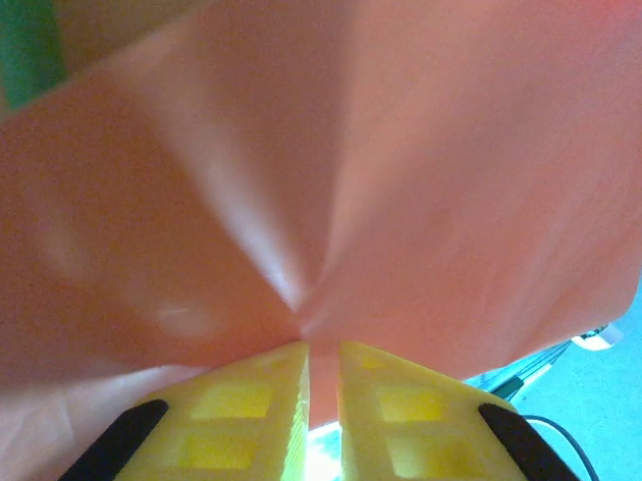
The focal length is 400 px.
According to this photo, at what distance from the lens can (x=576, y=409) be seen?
59.8cm

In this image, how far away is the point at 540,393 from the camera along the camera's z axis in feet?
2.084

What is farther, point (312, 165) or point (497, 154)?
point (497, 154)

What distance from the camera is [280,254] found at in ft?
0.272

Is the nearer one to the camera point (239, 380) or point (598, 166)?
point (239, 380)

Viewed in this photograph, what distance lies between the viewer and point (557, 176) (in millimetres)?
132

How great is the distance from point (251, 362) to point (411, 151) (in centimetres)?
5.7

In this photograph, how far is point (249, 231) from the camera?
0.252ft

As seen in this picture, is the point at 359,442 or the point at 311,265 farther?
the point at 311,265

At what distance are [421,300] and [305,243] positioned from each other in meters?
0.057

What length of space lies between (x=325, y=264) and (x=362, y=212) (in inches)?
0.56

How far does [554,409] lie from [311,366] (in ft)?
2.207

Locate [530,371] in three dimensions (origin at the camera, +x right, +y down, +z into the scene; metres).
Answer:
(0.260, 0.163, 0.494)

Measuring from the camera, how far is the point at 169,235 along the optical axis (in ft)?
0.226

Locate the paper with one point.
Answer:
(403,178)

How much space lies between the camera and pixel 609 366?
0.560 metres

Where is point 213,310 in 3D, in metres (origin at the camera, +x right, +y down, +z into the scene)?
(-0.022, 0.014, 0.081)

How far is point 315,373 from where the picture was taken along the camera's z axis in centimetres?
10.9
